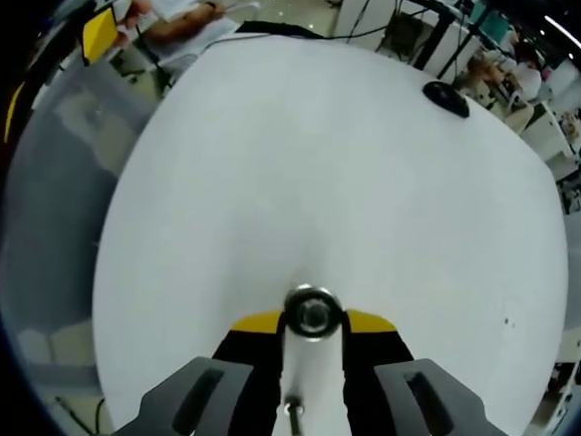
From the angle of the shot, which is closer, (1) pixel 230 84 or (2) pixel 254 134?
(2) pixel 254 134

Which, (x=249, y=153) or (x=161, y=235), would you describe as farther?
(x=249, y=153)

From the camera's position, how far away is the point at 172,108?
0.789 feet

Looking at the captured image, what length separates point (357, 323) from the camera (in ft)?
0.297

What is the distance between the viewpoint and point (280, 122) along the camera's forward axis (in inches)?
9.19

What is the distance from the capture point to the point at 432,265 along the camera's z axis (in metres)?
0.191

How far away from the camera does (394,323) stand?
0.174 m

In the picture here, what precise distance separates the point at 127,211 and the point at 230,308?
0.167 m

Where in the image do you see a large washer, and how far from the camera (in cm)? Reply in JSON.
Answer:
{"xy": [312, 313], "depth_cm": 11.3}

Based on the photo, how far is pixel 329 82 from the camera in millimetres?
261

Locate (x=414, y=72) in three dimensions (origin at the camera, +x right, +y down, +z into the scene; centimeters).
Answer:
(24.1, -29.6, 29.6)

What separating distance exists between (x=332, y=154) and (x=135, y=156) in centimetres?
25.4

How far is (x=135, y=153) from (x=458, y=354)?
1.627 ft

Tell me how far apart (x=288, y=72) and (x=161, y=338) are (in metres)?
0.377

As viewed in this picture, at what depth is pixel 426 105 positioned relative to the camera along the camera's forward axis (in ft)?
0.869

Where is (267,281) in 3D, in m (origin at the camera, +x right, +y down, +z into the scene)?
(-0.021, 0.057, 0.183)

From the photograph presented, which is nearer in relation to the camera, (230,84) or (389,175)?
(389,175)

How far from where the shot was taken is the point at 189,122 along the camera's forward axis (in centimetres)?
23.2
